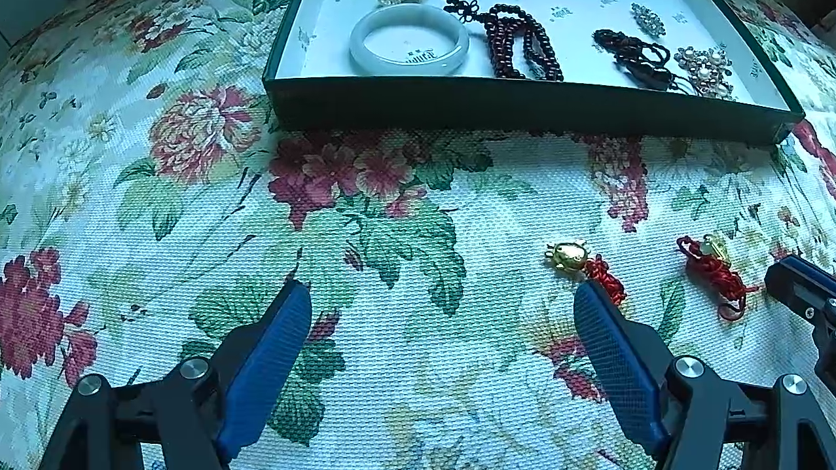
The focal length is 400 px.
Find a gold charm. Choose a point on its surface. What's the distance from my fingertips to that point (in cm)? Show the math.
Where the fingertips would meet: at (442, 286), depth ≈ 13.1 cm
Gold charm: at (565, 256), depth ≈ 15.9 cm
Forward = object depth − fingertip depth = 15.9 − 13.1 = 2.8 cm
Right of the fingertips ≈ 5.1 cm
Down from the fingertips ≈ -0.4 cm
Distance = √(forward² + right² + down²) = √(2.8² + 5.1² + (-0.4)²) = 5.8 cm
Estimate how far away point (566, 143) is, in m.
0.20
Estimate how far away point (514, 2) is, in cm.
26.7
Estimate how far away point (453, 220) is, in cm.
17.1
